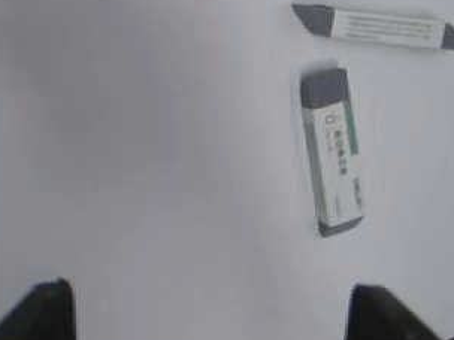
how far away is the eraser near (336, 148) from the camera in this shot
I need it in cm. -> Somewhere near 26.2 cm.
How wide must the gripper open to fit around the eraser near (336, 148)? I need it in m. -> My estimate is 0.018 m.
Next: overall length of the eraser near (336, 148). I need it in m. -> I'd say 0.062 m.
